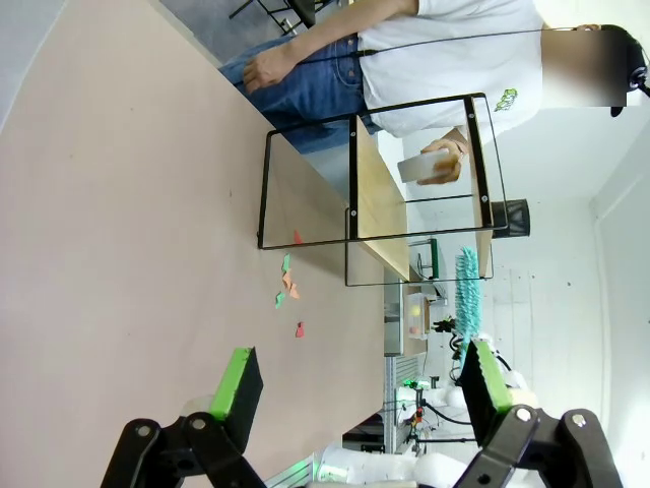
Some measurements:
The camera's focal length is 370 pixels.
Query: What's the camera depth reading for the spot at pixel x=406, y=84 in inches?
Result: 27.8 in.
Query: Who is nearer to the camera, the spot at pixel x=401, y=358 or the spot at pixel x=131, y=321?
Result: The spot at pixel x=131, y=321.
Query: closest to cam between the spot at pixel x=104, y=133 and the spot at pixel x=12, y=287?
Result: The spot at pixel x=12, y=287.
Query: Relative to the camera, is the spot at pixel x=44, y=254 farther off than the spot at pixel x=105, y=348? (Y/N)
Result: N.
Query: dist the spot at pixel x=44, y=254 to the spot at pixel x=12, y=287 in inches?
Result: 1.6 in.
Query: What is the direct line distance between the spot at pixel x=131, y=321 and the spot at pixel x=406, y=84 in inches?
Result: 26.4 in.
